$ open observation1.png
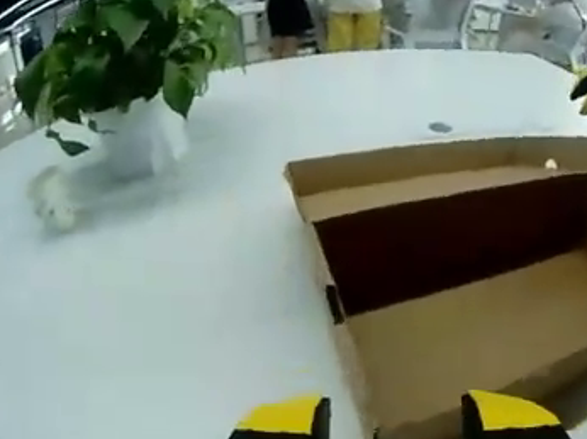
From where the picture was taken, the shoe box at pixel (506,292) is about twenty-seven centimetres away.
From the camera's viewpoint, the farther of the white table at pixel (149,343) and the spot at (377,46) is the spot at (377,46).
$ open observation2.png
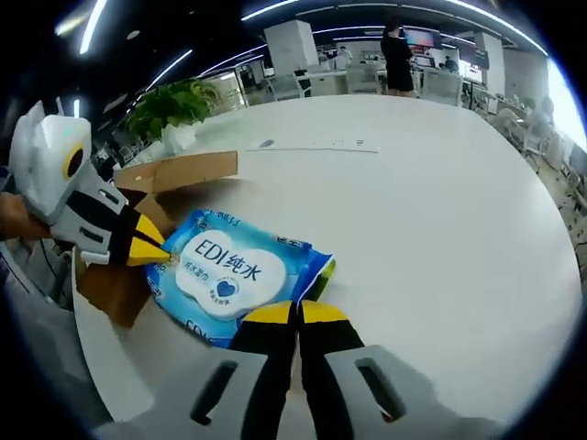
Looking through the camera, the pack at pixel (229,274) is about fourteen centimetres away.
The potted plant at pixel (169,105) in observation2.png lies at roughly forty-eight centimetres from the camera.
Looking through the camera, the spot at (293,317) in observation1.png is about thirty centimetres away.
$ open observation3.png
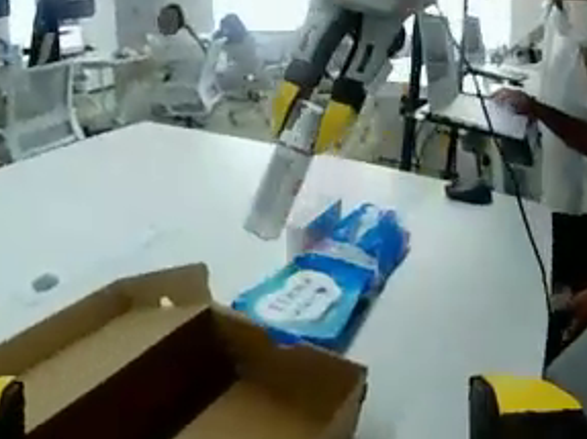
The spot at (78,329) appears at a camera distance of forty-two centimetres.
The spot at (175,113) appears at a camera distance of three hundred thirteen centimetres.
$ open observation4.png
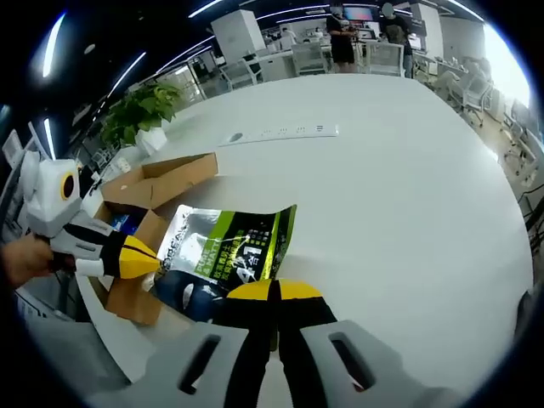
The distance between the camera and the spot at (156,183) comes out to nineteen centimetres.
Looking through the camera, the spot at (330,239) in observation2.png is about nineteen centimetres away.
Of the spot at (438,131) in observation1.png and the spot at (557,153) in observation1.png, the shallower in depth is the spot at (557,153) in observation1.png.
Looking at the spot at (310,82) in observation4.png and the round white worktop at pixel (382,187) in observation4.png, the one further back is the spot at (310,82) in observation4.png.
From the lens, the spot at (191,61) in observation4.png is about four hundred four centimetres away.
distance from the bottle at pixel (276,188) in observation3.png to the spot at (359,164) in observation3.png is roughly sixty-four centimetres
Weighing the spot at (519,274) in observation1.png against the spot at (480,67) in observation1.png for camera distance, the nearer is the spot at (519,274) in observation1.png.
